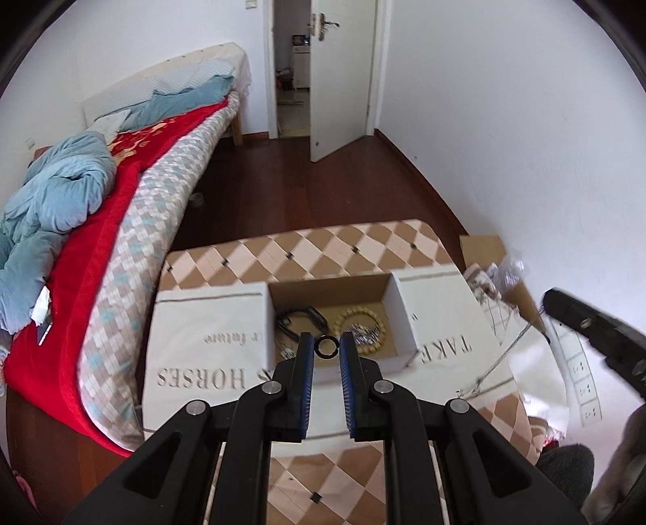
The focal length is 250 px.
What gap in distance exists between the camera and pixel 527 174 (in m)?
0.623

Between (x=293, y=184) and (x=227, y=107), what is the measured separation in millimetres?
669

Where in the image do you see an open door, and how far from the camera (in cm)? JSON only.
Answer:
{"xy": [343, 72], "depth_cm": 128.2}

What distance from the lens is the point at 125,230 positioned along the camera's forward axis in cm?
44.8

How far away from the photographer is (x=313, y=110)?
129.4 centimetres

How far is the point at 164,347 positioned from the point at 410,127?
1.776 m

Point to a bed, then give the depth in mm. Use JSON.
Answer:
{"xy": [133, 210], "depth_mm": 491}

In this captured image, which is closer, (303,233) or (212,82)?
(303,233)

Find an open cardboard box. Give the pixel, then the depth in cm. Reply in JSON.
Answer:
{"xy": [398, 318], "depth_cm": 32.2}

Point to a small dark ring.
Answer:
(327, 345)

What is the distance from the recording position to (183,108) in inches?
44.72

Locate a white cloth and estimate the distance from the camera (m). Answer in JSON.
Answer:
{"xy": [201, 347], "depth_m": 0.326}

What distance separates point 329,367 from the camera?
0.832 feet

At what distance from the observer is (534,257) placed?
66.1 cm

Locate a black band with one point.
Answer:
[298,318]

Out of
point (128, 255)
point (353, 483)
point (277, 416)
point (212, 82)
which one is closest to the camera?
point (277, 416)

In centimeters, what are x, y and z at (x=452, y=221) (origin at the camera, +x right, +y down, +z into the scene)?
(67.9, -28.0, 117.6)

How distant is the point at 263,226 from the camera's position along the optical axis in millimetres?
1164

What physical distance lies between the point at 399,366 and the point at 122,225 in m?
0.663

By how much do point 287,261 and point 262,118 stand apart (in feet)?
6.217

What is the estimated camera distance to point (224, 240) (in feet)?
3.600

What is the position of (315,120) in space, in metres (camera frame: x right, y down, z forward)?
(-0.059, -0.974, 1.362)

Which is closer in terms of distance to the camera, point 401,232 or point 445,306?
point 445,306
